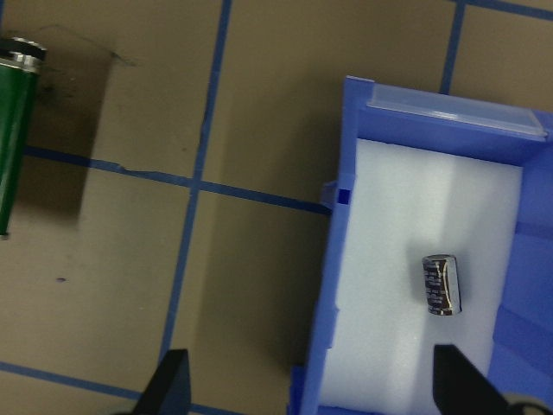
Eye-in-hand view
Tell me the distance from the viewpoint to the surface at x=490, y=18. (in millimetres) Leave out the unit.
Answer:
408
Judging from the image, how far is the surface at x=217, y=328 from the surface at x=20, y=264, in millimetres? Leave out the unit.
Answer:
224
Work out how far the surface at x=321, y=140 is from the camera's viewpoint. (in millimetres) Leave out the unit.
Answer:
417
